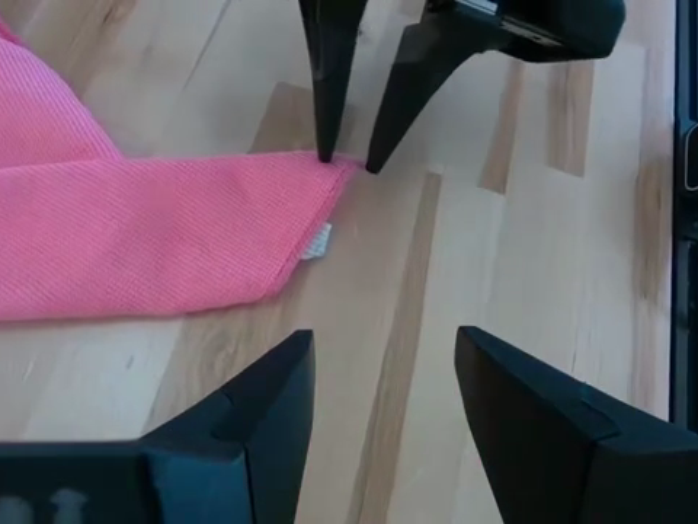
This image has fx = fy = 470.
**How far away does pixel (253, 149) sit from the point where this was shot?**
approximately 23.7 centimetres

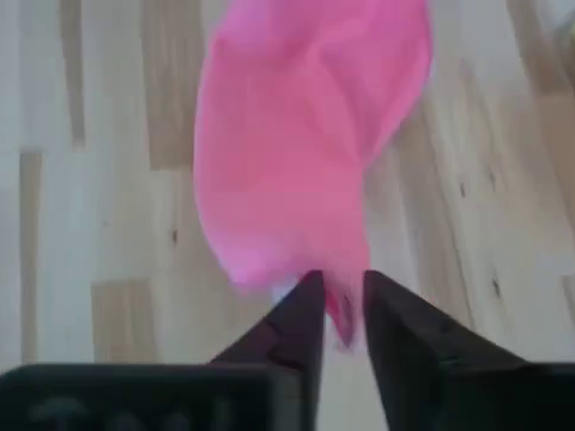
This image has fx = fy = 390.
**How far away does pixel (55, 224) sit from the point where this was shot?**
approximately 26.9 centimetres

